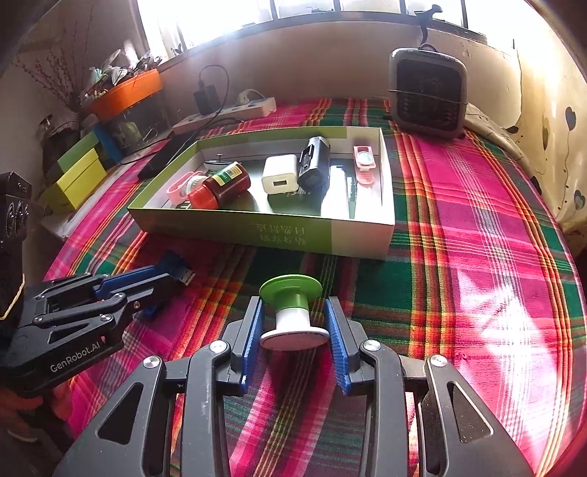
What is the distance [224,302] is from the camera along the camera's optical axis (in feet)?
0.480

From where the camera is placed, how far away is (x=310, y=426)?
89 millimetres

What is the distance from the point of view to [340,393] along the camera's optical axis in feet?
0.325

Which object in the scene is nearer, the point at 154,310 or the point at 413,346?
the point at 413,346

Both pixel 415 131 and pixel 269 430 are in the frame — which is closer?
pixel 269 430

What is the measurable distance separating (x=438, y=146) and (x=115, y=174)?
67.3cm

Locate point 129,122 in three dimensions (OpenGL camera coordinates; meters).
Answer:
(-0.453, 0.345, -0.436)

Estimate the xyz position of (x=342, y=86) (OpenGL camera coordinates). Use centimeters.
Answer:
(11.1, 35.5, -40.0)

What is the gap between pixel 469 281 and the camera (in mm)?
120

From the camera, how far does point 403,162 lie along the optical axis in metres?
0.220

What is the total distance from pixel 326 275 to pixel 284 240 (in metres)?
0.037

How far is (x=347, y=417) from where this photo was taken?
0.089m

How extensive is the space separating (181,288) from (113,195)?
0.333 meters

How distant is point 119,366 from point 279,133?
28.4 centimetres

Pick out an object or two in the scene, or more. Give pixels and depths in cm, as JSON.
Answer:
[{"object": "box", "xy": [263, 229], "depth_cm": 15.3}, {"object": "green-and-white spool", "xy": [291, 312], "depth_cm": 10.6}]

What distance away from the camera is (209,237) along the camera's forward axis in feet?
0.597

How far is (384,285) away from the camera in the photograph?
0.135 m

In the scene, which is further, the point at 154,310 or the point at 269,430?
the point at 154,310
